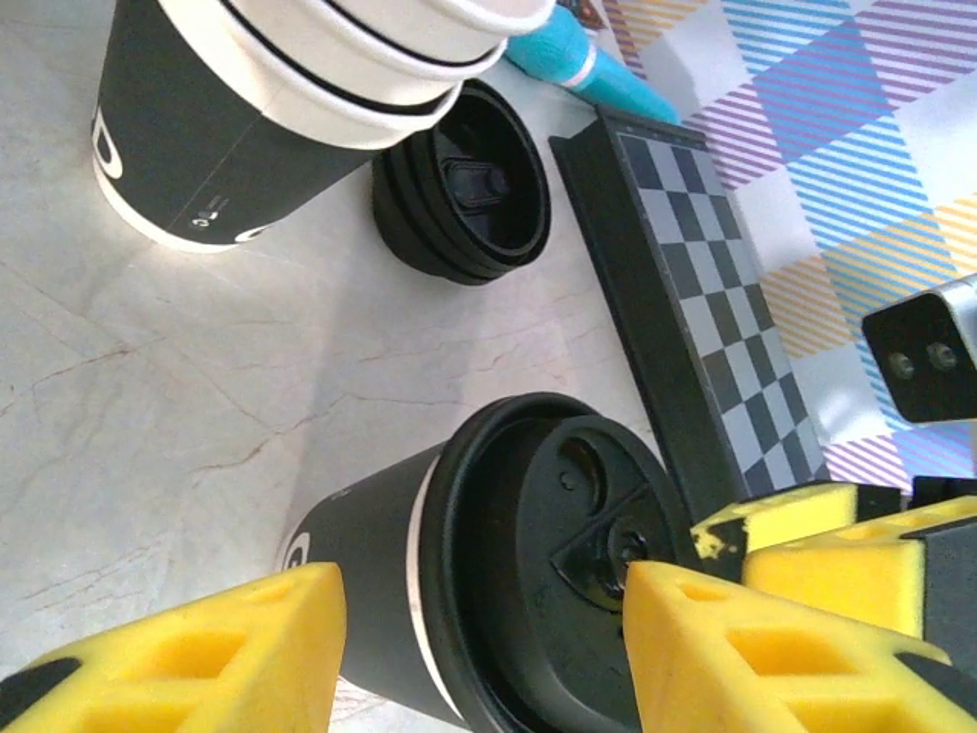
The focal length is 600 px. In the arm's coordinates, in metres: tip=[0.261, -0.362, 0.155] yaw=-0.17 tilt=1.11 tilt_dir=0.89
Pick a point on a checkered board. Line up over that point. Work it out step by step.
Checkered board: pixel (710, 275)
Going straight down, the gripper lands at: (173, 625)
Offset right in the image ≈ 0.309 m
Offset up in the image ≈ 0.241 m
Image right, in the arm's axes = (cos(yaw), sin(yaw)) = (cos(-0.17), sin(-0.17)) = (0.986, -0.169)
Image up, in the arm's axes = (-sin(yaw), cos(yaw)) = (0.169, 0.986)
Move = offset right × image right + offset up × image up = 0.309 × (0.986, -0.169) + 0.241 × (0.169, 0.986) = (0.345, 0.185) m
Target = tip + move = (0.261, -0.362) + (0.345, 0.185) = (0.606, -0.177) m
Distance to move = √(0.345² + 0.185²) = 0.391 m
Lined up to begin with (within 0.02 m)? 0.391 ≥ 0.02, so no
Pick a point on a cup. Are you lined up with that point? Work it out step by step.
Cup: pixel (483, 553)
Going straight down, the gripper lands at: (173, 625)
Offset right in the image ≈ 0.020 m
Offset up in the image ≈ 0.010 m
Image right, in the arm's axes = (cos(yaw), sin(yaw)) = (cos(-0.17), sin(-0.17)) = (0.986, -0.169)
Image up, in the arm's axes = (-sin(yaw), cos(yaw)) = (0.169, 0.986)
Move = offset right × image right + offset up × image up = 0.020 × (0.986, -0.169) + 0.010 × (0.169, 0.986) = (0.021, 0.006) m
Target = tip + move = (0.261, -0.362) + (0.021, 0.006) = (0.282, -0.356) m
Distance to move = √(0.021² + 0.006²) = 0.022 m
Lined up (within 0.02 m)? 0.022 ≥ 0.02, so no
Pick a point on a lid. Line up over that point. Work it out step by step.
Lid: pixel (561, 500)
Going straight down, the gripper lands at: (173, 625)
Offset right in the image ≈ 0.034 m
Offset up in the image ≈ 0.022 m
Image right, in the arm's axes = (cos(yaw), sin(yaw)) = (cos(-0.17), sin(-0.17)) = (0.986, -0.169)
Image up, in the arm's axes = (-sin(yaw), cos(yaw)) = (0.169, 0.986)
Move = offset right × image right + offset up × image up = 0.034 × (0.986, -0.169) + 0.022 × (0.169, 0.986) = (0.037, 0.016) m
Target = tip + move = (0.261, -0.362) + (0.037, 0.016) = (0.298, -0.346) m
Distance to move = √(0.037² + 0.016²) = 0.040 m
Lined up to begin with (within 0.02 m)? 0.040 ≥ 0.02, so no
